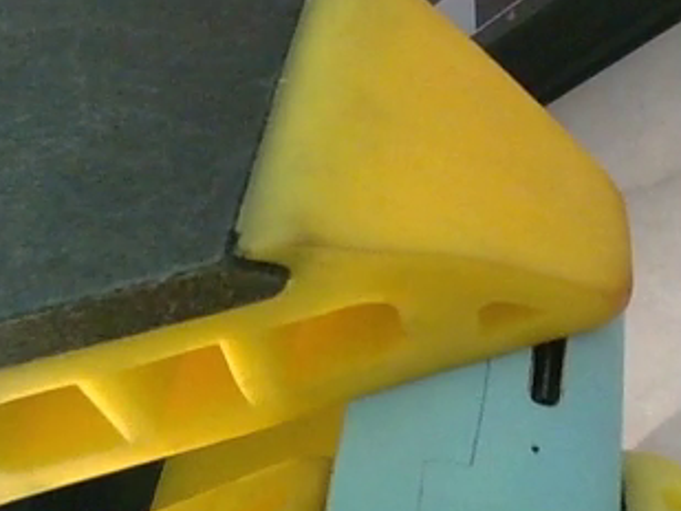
Q1. How far into the scene is the spot at pixel (252, 503), counting from the camera (inches)?
A1. 3.2 in

Q2. Range to the spot at pixel (485, 388) (inches)?
A2. 3.1 in

Q3. So is the spot at pixel (344, 316) further from the camera than 1 in, would you say? Return a boolean.
A3. true

Q4. what is distance between the spot at pixel (210, 64) and the spot at pixel (615, 243)
(Unit: inches)
A4. 1.5 in

Q5. Given 1.7 in, is the spot at pixel (615, 243) nearer the camera than that? Return a boolean.
A5. false

Q6. How far into the scene is the spot at pixel (527, 280), counting from the camera (inches)?
A6. 2.8 in

Q7. Distance between the spot at pixel (485, 388) and the spot at pixel (252, 503) please
(Unit: inches)
A7. 0.9 in

